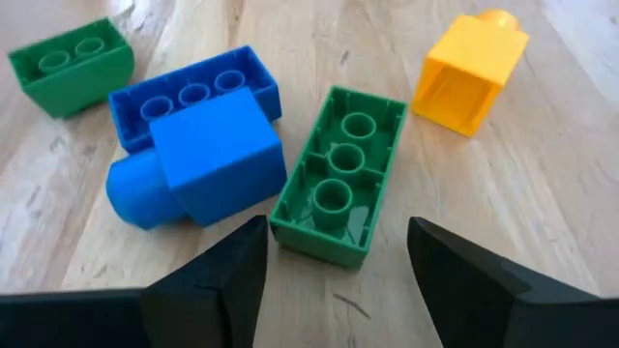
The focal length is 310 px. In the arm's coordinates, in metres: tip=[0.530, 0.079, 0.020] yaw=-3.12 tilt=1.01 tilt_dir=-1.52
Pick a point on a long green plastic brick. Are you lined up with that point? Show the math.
Long green plastic brick: pixel (330, 162)
Spot straight below the gripper: (341, 228)
Error right in the picture ≈ -0.004 m
Error up in the picture ≈ 0.016 m
Picture right, in the arm's axes = (cos(yaw), sin(yaw)) = (cos(-3.12), sin(-3.12)) = (-1.000, -0.022)
Picture up, in the arm's axes = (-sin(yaw), cos(yaw)) = (0.022, -1.000)
Move = error right × picture right + error up × picture up = -0.004 × (-1.000, -0.022) + 0.016 × (0.022, -1.000) = (0.004, -0.016) m
New position = tip + move = (0.530, 0.079) + (0.004, -0.016) = (0.534, 0.063) m
Length of the move = √(0.004² + (-0.016)²) = 0.016 m
Lined up (within 0.02 m)? 0.016 < 0.02, so yes
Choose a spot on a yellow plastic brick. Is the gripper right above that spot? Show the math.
Yellow plastic brick: pixel (471, 59)
Spot straight below the gripper: (341, 228)
Error right in the picture ≈ 0.052 m
Error up in the picture ≈ 0.057 m
Picture right, in the arm's axes = (cos(yaw), sin(yaw)) = (cos(-3.12), sin(-3.12)) = (-1.000, -0.022)
Picture up, in the arm's axes = (-sin(yaw), cos(yaw)) = (0.022, -1.000)
Move = error right × picture right + error up × picture up = 0.052 × (-1.000, -0.022) + 0.057 × (0.022, -1.000) = (-0.051, -0.058) m
New position = tip + move = (0.530, 0.079) + (-0.051, -0.058) = (0.479, 0.021) m
Length of the move = √((-0.051)² + (-0.058)²) = 0.077 m
Lined up (within 0.02 m)? 0.077 ≥ 0.02, so no
